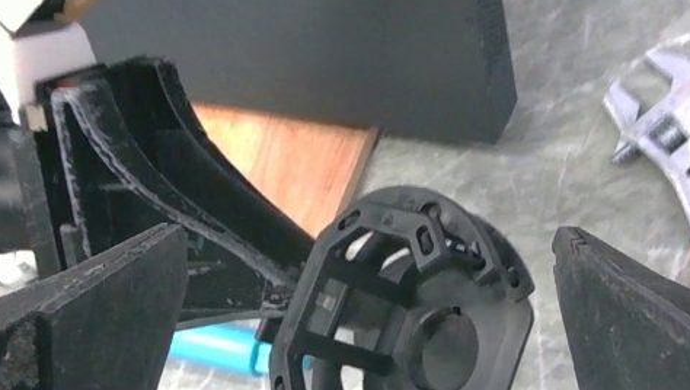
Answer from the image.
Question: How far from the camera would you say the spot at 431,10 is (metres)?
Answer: 0.353

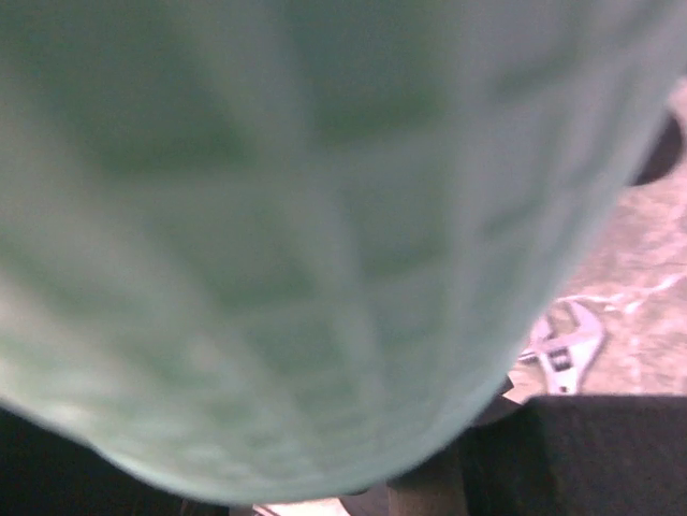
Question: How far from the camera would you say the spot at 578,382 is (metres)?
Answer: 0.429

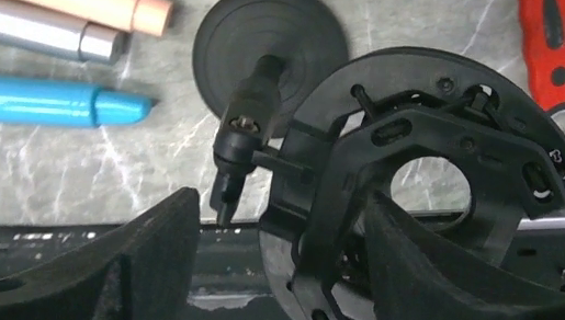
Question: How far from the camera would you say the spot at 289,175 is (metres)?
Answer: 0.151

